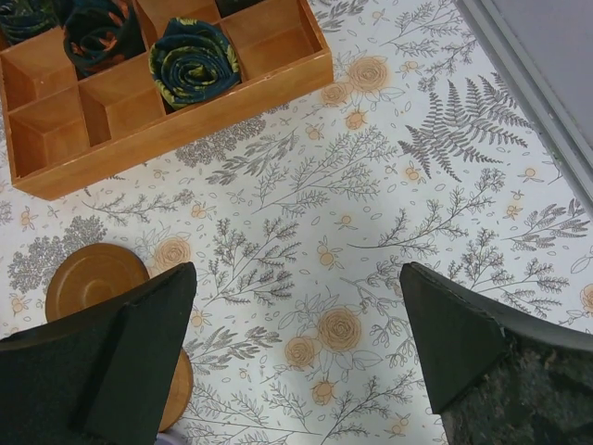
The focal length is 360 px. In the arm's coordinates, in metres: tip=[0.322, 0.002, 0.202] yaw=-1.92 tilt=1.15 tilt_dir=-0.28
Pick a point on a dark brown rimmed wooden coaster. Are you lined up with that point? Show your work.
Dark brown rimmed wooden coaster: pixel (102, 271)
Going straight down, the gripper lands at: (333, 302)
Gap right in the picture ≈ -0.233 m
Gap up in the picture ≈ 0.031 m
Picture right, in the arm's axes = (cos(yaw), sin(yaw)) = (cos(-1.92), sin(-1.92)) = (-0.342, -0.940)
Picture up, in the arm's axes = (-sin(yaw), cos(yaw)) = (0.940, -0.342)
Move = gap right · picture right + gap up · picture up = -0.233 · (-0.342, -0.940) + 0.031 · (0.940, -0.342) = (0.109, 0.208) m
Goal = tip + move = (0.322, 0.002) + (0.109, 0.208) = (0.431, 0.210) m
Distance to move = √(0.109² + 0.208²) = 0.235 m
Lined up (within 0.02 m)? 0.235 ≥ 0.02, so no
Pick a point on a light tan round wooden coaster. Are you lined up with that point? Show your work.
Light tan round wooden coaster: pixel (182, 385)
Going straight down, the gripper lands at: (333, 302)
Gap right in the picture ≈ -0.138 m
Gap up in the picture ≈ -0.074 m
Picture right, in the arm's axes = (cos(yaw), sin(yaw)) = (cos(-1.92), sin(-1.92)) = (-0.342, -0.940)
Picture up, in the arm's axes = (-sin(yaw), cos(yaw)) = (0.940, -0.342)
Move = gap right · picture right + gap up · picture up = -0.138 · (-0.342, -0.940) + (-0.074) · (0.940, -0.342) = (-0.022, 0.155) m
Goal = tip + move = (0.322, 0.002) + (-0.022, 0.155) = (0.300, 0.157) m
Distance to move = √((-0.022)² + 0.155²) = 0.157 m
Lined up (within 0.02 m)? 0.157 ≥ 0.02, so no
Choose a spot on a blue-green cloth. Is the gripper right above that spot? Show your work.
Blue-green cloth: pixel (195, 65)
Going straight down, the gripper lands at: (333, 302)
Gap right in the picture ≈ -0.133 m
Gap up in the picture ≈ 0.237 m
Picture right, in the arm's axes = (cos(yaw), sin(yaw)) = (cos(-1.92), sin(-1.92)) = (-0.342, -0.940)
Picture up, in the arm's axes = (-sin(yaw), cos(yaw)) = (0.940, -0.342)
Move = gap right · picture right + gap up · picture up = -0.133 · (-0.342, -0.940) + 0.237 · (0.940, -0.342) = (0.268, 0.044) m
Goal = tip + move = (0.322, 0.002) + (0.268, 0.044) = (0.590, 0.046) m
Distance to move = √(0.268² + 0.044²) = 0.272 m
Lined up (within 0.02 m)? 0.272 ≥ 0.02, so no
